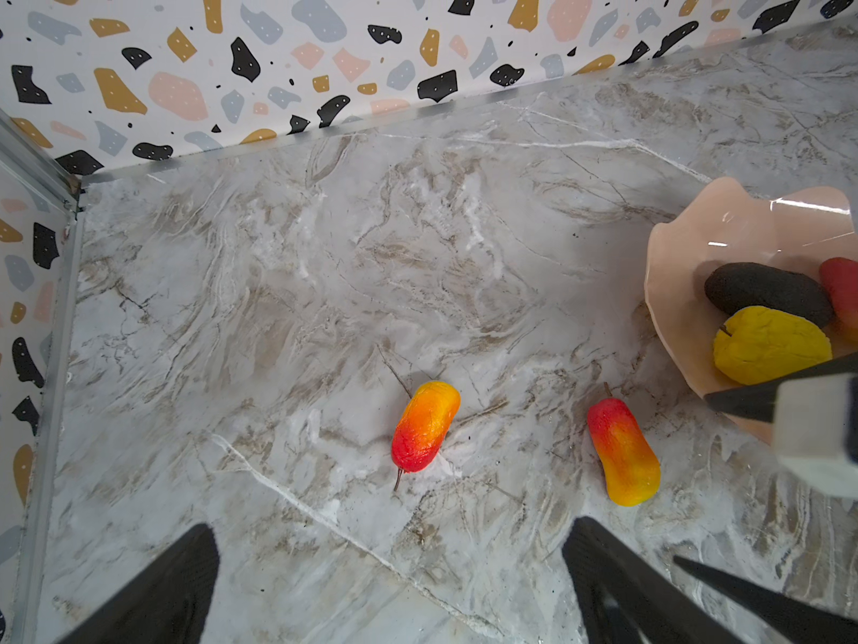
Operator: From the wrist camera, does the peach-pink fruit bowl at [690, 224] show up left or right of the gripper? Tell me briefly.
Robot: Right, I think.
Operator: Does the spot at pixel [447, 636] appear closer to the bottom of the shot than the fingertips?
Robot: Yes.
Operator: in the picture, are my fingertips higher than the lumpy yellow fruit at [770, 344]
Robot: No.
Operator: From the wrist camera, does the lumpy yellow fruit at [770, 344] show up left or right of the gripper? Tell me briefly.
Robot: Right, I think.
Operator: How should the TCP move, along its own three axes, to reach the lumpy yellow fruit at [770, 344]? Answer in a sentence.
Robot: It's 317 mm right, 49 mm down and 197 mm forward.
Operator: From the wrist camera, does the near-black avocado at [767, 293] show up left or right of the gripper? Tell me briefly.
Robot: Right, I think.
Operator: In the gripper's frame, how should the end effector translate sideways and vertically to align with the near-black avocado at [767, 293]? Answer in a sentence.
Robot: It's 341 mm right and 23 mm down.
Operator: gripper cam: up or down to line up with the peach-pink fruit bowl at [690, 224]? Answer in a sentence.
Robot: Move the hand up.
